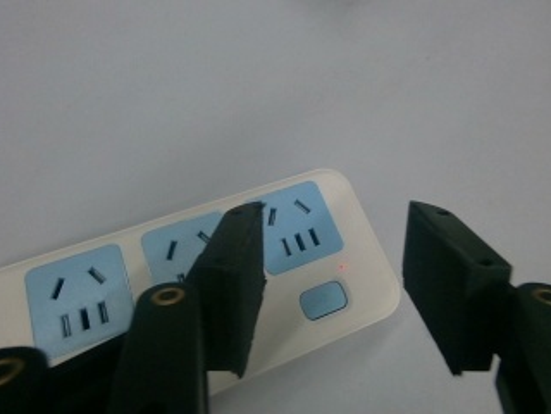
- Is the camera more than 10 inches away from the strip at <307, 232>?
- no
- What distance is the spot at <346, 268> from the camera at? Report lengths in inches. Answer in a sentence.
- Looking through the camera, the spot at <346, 268> is about 6.0 inches away.
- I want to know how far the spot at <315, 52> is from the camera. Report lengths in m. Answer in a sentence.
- In this image, the depth of the spot at <315, 52> is roughly 0.235 metres.
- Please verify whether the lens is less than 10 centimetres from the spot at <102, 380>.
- yes
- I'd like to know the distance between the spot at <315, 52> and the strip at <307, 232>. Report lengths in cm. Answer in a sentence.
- The spot at <315, 52> and the strip at <307, 232> are 13.5 centimetres apart.
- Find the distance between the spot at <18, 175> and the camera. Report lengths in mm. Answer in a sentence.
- Looking through the camera, the spot at <18, 175> is about 194 millimetres away.
